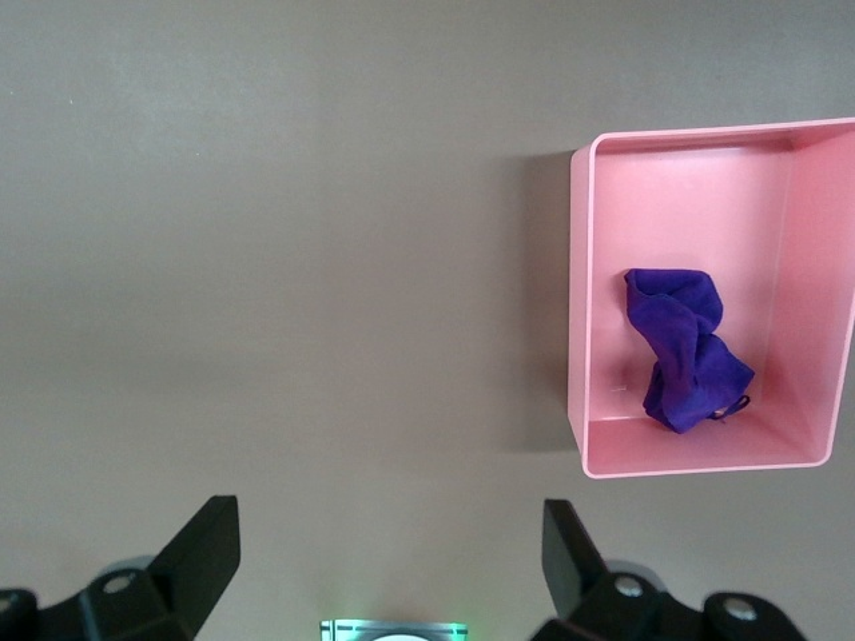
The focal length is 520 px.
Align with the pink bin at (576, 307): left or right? Right.
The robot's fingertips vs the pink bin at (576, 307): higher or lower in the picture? Lower.
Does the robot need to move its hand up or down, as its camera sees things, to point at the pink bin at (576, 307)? Up.
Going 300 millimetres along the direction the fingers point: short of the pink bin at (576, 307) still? Yes.
